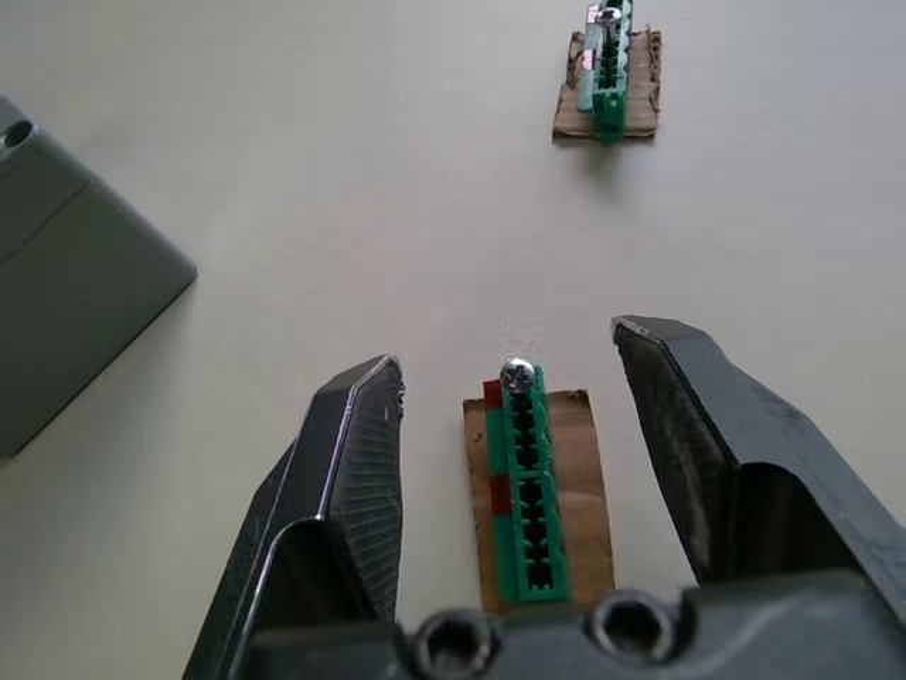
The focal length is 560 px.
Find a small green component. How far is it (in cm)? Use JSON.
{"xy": [605, 55], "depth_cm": 16.6}
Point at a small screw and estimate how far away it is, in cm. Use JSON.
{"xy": [517, 374], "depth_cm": 12.9}
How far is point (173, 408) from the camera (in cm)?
16.5
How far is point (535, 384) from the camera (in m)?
0.131
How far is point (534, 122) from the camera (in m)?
0.183
